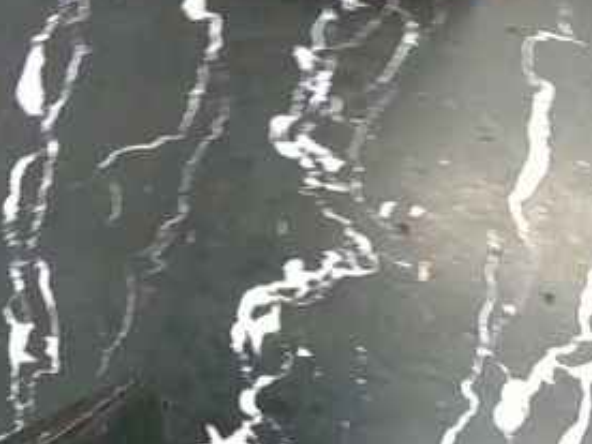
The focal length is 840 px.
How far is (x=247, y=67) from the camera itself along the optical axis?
1.125ft

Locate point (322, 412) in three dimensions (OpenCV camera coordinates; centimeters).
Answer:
(1.1, 7.5, 32.7)

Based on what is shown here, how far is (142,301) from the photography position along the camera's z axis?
33.8cm

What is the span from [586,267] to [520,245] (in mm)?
28

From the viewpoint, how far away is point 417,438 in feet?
1.059

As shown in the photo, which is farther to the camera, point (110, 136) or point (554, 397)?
point (110, 136)

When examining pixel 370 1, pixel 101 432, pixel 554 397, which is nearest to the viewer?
pixel 101 432

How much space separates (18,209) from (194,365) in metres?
0.091

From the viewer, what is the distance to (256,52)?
343 mm

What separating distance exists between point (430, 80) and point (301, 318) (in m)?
0.107

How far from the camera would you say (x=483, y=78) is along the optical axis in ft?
1.097

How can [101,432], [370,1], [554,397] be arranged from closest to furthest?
[101,432] < [554,397] < [370,1]

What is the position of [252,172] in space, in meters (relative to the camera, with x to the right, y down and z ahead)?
(-0.016, -0.019, 0.339)

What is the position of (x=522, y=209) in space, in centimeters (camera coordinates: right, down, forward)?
(9.0, -0.5, 32.8)

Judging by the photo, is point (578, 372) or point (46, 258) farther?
point (46, 258)

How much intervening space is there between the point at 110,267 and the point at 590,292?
189 millimetres

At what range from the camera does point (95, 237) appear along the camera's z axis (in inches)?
13.45

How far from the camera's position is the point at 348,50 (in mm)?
340

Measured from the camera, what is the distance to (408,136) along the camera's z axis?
335mm

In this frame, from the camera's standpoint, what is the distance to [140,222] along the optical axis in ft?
1.117

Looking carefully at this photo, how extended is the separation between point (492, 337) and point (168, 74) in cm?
16.4

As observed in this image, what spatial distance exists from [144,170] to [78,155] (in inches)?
1.04

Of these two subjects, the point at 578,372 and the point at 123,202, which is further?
the point at 123,202
